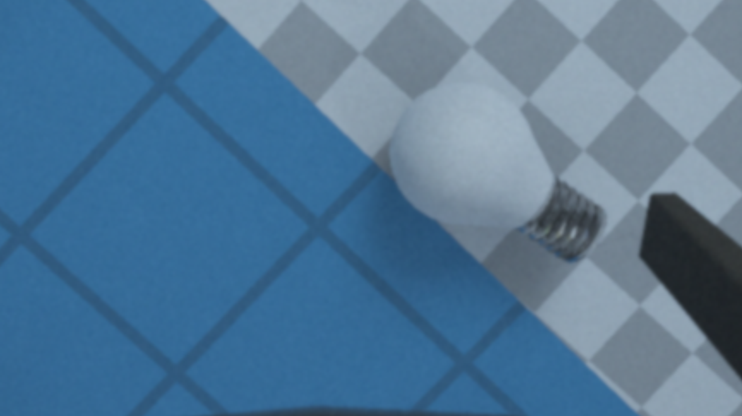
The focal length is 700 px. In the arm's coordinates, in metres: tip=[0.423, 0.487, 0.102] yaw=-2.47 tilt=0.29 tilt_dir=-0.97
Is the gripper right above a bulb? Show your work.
Bulb: pixel (489, 170)
Spot straight below the gripper: (308, 178)
Error right in the picture ≈ 0.033 m
Error up in the picture ≈ 0.006 m
Picture right, in the arm's axes = (cos(yaw), sin(yaw)) = (cos(-2.47), sin(-2.47)) = (-0.783, -0.622)
Picture up, in the arm's axes = (-sin(yaw), cos(yaw)) = (0.622, -0.783)
Move = error right · picture right + error up · picture up = 0.033 · (-0.783, -0.622) + 0.006 · (0.622, -0.783) = (-0.022, -0.025) m
Target = tip + move = (0.423, 0.487) + (-0.022, -0.025) = (0.401, 0.462) m
Distance to move = √((-0.022)² + (-0.025)²) = 0.033 m
Lined up (within 0.02 m)? 0.033 ≥ 0.02, so no
